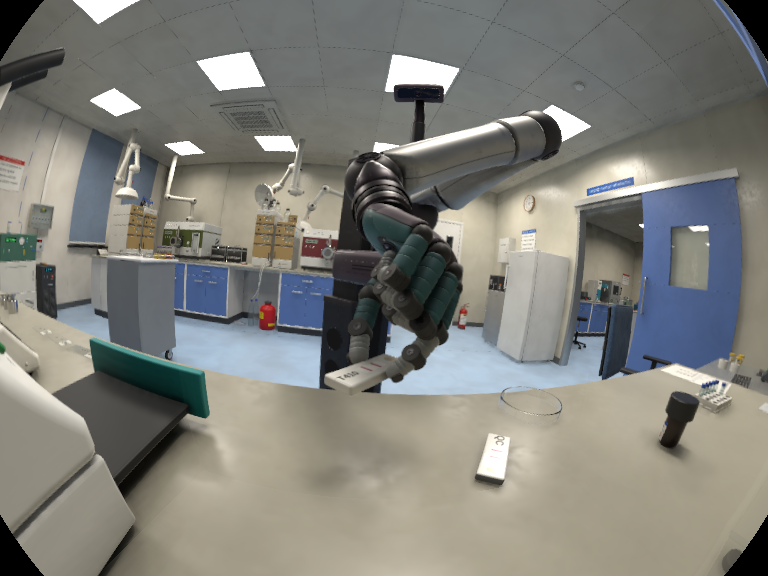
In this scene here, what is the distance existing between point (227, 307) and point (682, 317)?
16.874 feet

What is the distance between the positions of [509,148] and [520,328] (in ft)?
10.628

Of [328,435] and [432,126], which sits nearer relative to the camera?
[328,435]

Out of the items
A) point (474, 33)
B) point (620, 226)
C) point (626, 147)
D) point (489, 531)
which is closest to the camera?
point (489, 531)

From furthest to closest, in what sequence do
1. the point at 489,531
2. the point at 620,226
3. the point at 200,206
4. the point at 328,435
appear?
the point at 620,226 → the point at 200,206 → the point at 328,435 → the point at 489,531

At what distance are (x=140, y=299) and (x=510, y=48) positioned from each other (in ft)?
11.297

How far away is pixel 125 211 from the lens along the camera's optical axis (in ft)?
7.549

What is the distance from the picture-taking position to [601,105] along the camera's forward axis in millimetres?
1549

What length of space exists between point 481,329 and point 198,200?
6424 millimetres

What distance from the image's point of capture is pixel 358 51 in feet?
5.470

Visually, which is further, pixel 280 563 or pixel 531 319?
pixel 531 319

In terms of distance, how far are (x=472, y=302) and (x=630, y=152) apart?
4.010 m

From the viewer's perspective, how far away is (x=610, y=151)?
83.77 inches

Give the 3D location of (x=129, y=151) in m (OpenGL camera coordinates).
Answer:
(-3.782, 2.028, -2.324)

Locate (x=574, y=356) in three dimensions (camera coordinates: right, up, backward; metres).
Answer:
(3.008, -1.082, -3.409)

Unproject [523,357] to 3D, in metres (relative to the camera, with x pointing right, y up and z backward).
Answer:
(1.787, -0.890, -3.048)

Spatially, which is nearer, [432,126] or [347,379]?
[347,379]

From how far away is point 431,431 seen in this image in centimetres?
24.6

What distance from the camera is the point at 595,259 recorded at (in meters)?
5.589

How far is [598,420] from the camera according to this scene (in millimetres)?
242

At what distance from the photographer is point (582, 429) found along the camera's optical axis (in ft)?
0.750

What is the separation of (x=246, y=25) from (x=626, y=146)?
3946 mm

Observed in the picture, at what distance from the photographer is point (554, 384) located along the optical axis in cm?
235.3
